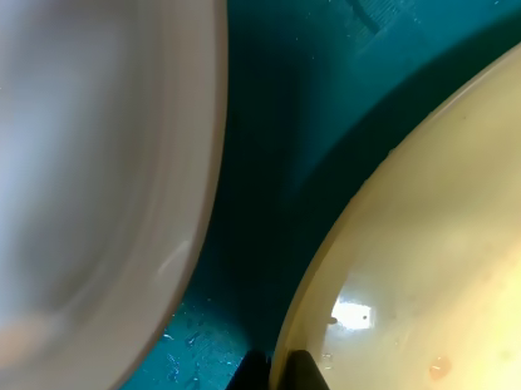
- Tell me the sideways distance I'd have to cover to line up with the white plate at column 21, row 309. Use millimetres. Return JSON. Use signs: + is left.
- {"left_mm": 54}
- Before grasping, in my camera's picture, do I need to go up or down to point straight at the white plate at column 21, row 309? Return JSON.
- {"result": "up"}
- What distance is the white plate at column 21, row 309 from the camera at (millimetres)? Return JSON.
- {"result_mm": 88}
